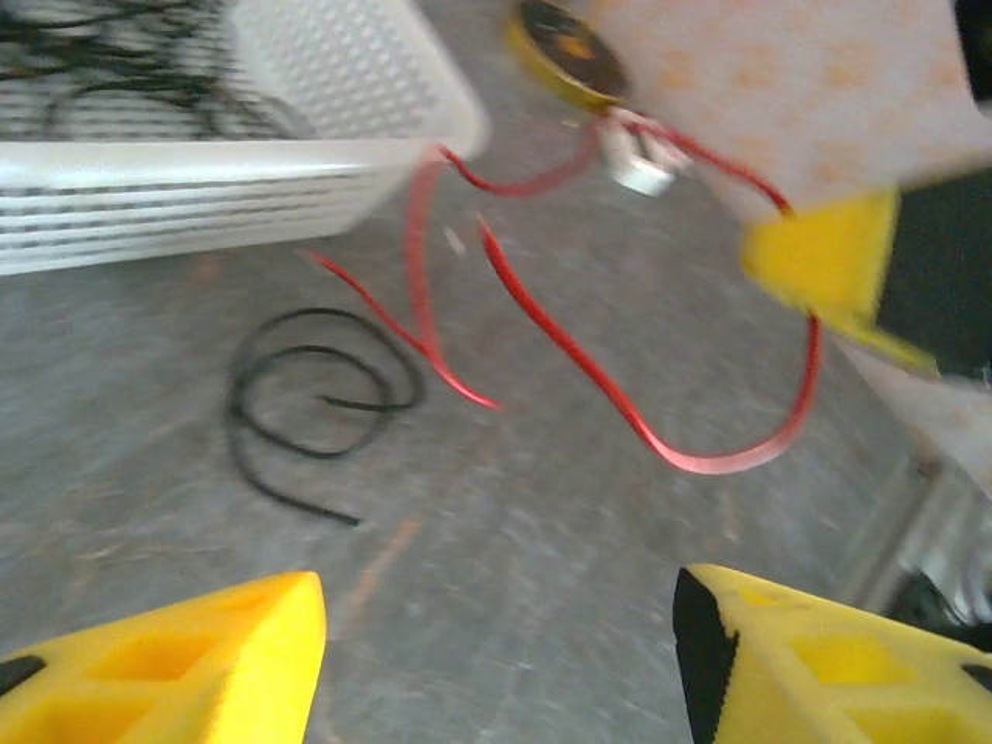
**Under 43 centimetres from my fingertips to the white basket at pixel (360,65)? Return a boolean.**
True

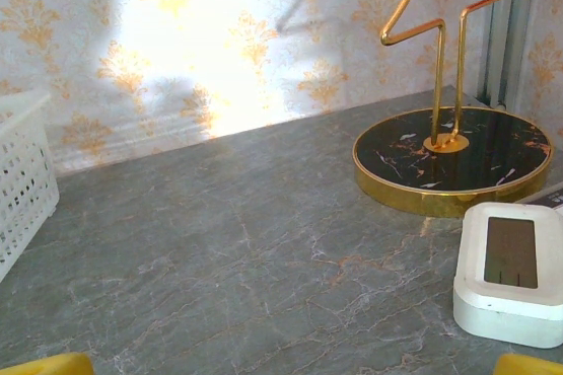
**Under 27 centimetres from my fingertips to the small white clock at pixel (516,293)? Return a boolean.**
True

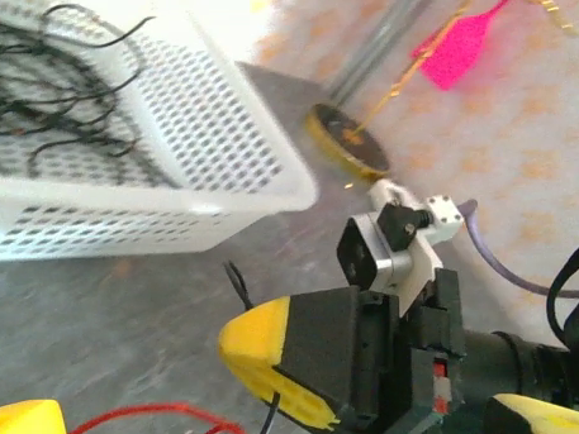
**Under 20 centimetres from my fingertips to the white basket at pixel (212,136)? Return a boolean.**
False

